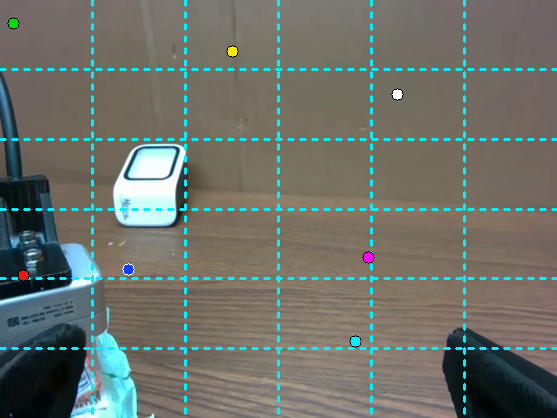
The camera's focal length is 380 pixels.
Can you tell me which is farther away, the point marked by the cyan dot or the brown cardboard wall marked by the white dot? The brown cardboard wall marked by the white dot.
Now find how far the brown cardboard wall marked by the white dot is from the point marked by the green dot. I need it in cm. About 62.7 centimetres.
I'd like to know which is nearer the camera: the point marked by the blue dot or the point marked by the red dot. The point marked by the red dot.
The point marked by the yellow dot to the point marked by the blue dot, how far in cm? About 34.6 centimetres.
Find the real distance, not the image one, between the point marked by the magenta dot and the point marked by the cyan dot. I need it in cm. About 14.2 centimetres.
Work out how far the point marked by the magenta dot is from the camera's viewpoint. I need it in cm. About 46.0 centimetres.
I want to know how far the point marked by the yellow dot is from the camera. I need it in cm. About 55.7 centimetres.
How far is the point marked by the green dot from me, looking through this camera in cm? About 60.0 centimetres.
